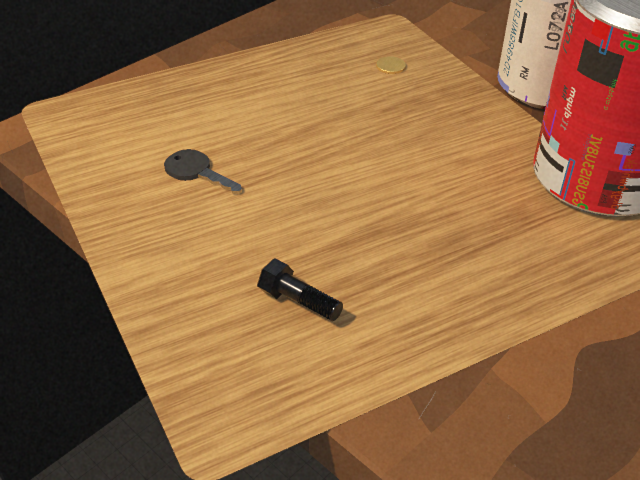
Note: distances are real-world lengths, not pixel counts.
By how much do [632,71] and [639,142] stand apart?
0.039m

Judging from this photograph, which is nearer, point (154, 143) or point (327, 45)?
point (154, 143)

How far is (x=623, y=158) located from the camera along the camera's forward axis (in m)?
0.387

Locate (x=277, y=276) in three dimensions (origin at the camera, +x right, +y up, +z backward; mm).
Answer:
(-19, -17, -362)

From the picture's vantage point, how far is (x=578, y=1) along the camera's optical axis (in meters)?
0.367

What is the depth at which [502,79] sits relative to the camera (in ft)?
1.632

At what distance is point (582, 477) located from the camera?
30.4 centimetres

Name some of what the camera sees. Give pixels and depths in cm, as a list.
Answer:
- key [197,168]: 43.9 cm
- bolt [296,290]: 36.0 cm

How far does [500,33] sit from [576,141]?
19.5 cm

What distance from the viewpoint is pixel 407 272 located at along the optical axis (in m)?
0.385

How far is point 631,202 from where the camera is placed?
40.5 centimetres

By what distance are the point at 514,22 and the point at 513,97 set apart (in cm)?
4.9

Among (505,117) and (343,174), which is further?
(505,117)

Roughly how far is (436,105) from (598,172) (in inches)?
5.05

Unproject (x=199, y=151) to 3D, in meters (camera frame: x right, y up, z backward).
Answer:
(-0.069, 0.050, -0.451)

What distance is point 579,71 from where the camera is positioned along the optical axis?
1.235 ft

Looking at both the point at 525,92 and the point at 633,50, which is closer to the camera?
the point at 633,50

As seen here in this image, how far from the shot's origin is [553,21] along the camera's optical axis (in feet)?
1.470
